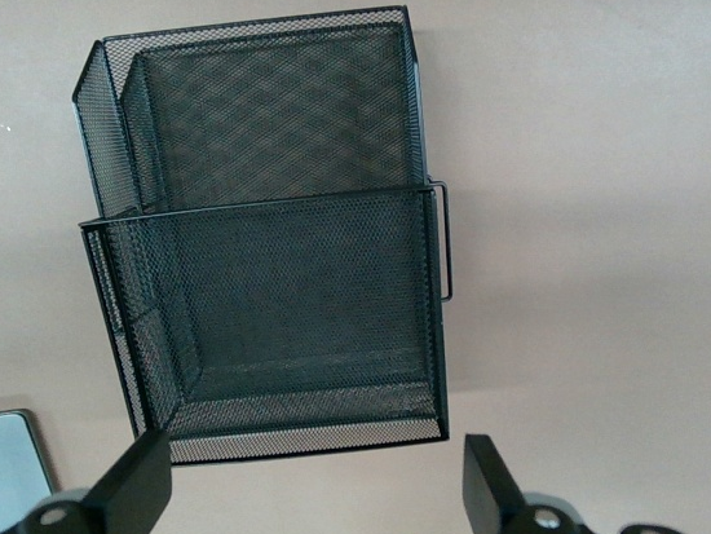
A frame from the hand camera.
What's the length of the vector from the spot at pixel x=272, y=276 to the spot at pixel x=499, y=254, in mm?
233
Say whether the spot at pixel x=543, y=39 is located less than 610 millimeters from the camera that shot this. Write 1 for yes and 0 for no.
1
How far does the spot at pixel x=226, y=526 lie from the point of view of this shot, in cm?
60
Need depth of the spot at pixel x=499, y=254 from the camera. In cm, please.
51
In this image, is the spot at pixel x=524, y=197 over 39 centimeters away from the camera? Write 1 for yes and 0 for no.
1
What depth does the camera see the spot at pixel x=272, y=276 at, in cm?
51
